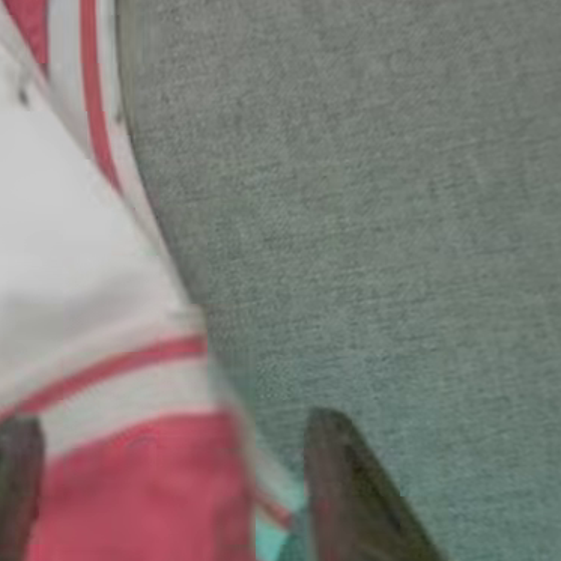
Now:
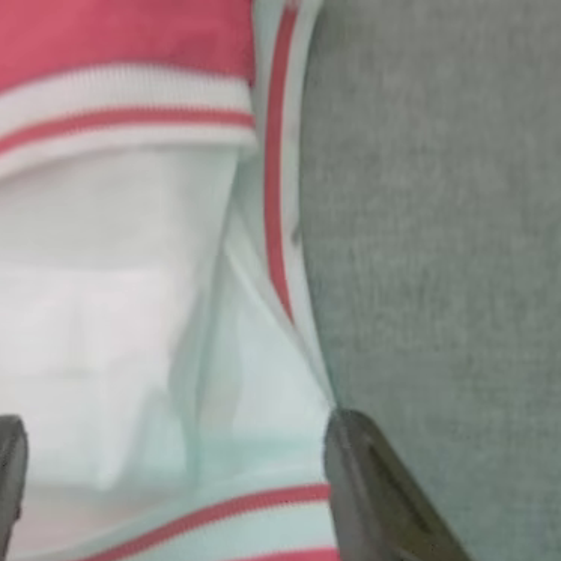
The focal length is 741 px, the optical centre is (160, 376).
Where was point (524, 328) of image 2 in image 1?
[341, 136]
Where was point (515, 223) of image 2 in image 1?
[316, 45]
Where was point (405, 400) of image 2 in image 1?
[239, 224]
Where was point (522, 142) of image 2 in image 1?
out of view
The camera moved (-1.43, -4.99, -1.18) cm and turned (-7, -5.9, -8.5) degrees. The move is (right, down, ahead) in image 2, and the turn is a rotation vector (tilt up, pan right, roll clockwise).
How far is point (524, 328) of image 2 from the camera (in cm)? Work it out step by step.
In image 1: (341, 136)
Lens distortion: small
Corrected for the turn = (341, 136) rotated by (7, 5.9, 8.5) degrees = (479, 60)
Disparity in y = 60 − 328 = -268 px
Pixels from centre = 60 − 376 = -316 px
Depth = (focal length × move down − pixels from centre × move ahead) ÷ disparity = (741 × (-4.99) − (-316) × (-1.18)) ÷ (-268) = (-3697.59 − 372.88) ÷ (-268) = -4070.47 ÷ (-268) = 15.2 cm
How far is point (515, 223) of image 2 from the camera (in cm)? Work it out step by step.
In image 1: (316, 45)
Lens distortion: small
Corrected for the turn = (316, 45) rotated by (7, 5.9, 8.5) degrees = (470, -47)
Disparity in y = -47 − 223 = -270 px
Pixels from centre = -47 − 376 = -423 px
Depth = (focal length × move down − pixels from centre × move ahead) ÷ disparity = (741 × (-4.99) − (-423) × (-1.18)) ÷ (-270) = (-3697.59 − 499.14) ÷ (-270) = -4196.73 ÷ (-270) = 15.5 cm
